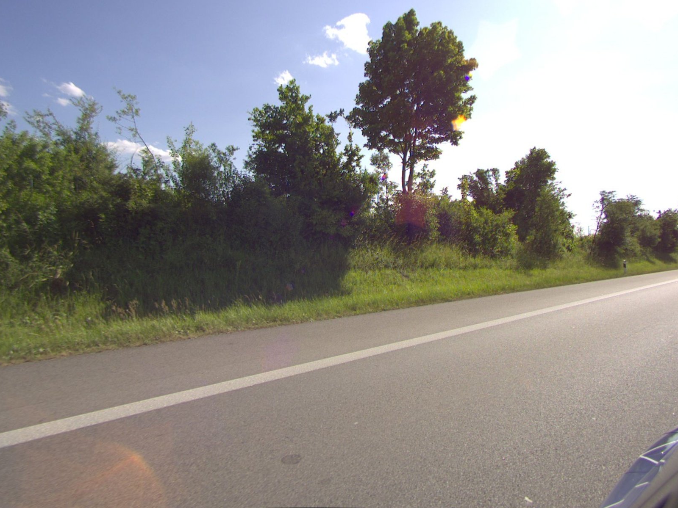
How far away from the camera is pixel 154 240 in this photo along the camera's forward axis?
36.0ft

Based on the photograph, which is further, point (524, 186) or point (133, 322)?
point (524, 186)

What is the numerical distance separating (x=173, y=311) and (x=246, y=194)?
215 inches

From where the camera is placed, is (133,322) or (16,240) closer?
(133,322)

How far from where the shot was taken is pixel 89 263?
374 inches

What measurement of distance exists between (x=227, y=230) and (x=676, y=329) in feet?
36.2

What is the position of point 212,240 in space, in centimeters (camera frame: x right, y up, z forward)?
(-373, 38, 1216)

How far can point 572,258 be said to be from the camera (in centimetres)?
3258

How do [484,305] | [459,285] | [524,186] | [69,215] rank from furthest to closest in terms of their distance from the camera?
[524,186] > [459,285] > [484,305] > [69,215]

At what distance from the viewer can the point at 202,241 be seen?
12048 mm

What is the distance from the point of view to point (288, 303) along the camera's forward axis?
10.3 metres

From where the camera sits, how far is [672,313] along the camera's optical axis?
10469mm

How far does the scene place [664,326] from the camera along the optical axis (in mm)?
8670

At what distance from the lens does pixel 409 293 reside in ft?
42.8

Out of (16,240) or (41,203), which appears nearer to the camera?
(16,240)

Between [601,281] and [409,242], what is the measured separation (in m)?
9.83

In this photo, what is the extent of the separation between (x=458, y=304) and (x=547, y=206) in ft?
70.2

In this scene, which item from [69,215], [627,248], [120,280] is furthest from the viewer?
[627,248]

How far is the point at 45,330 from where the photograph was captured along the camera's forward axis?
7366 mm

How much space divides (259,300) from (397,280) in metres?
6.50

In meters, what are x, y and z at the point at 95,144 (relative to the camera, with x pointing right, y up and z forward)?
(-7.92, 3.42, 13.22)

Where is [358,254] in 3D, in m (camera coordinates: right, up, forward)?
(0.72, -0.02, 15.69)

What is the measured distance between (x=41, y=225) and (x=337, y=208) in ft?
31.1
